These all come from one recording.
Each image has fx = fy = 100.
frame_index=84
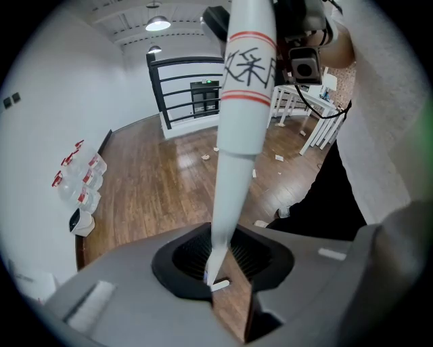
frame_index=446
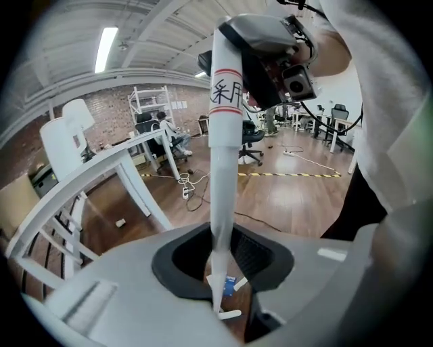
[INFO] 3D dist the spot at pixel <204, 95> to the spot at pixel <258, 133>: 464.1 centimeters
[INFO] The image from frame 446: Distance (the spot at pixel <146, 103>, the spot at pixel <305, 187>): 428.4 centimeters
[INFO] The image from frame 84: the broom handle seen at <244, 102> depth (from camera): 5.5 centimeters
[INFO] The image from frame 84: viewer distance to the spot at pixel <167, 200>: 77.4 centimeters
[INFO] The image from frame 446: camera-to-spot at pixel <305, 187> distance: 96.0 centimeters
